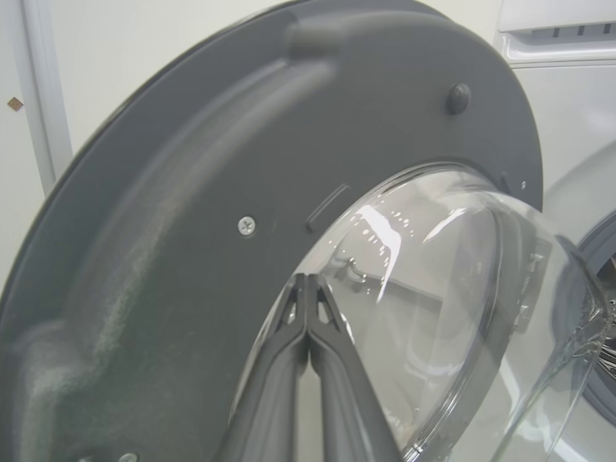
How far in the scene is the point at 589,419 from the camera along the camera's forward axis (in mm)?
389

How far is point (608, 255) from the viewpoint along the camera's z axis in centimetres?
35.2

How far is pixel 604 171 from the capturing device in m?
0.32

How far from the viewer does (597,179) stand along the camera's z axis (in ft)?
1.06

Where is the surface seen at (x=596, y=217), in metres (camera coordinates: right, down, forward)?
(0.312, -0.015, 0.340)

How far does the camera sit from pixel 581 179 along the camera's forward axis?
32.8cm

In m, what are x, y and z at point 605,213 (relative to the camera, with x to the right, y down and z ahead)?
(0.318, -0.018, 0.335)

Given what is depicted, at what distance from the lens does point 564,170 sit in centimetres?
33.0

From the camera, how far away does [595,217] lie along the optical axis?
34.0cm

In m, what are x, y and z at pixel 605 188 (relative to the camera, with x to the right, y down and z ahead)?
(0.306, -0.044, 0.324)

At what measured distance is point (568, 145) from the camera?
0.32 meters

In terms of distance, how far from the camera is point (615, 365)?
14.45 inches
